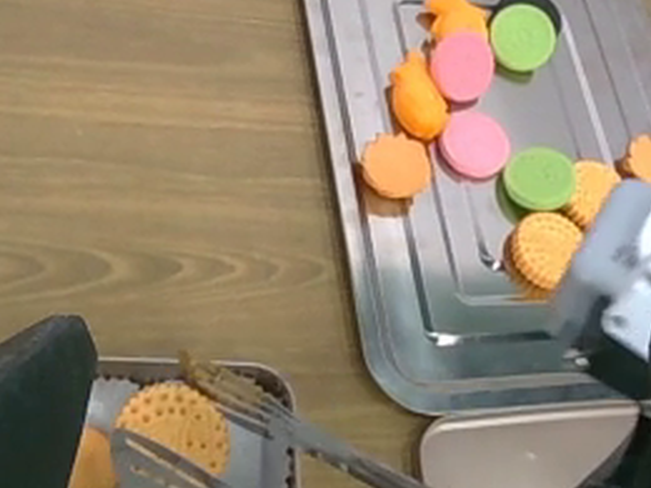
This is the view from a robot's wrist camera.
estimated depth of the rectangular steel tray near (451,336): 0.530 metres
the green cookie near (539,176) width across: 0.043 metres
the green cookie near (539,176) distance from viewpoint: 0.587 metres
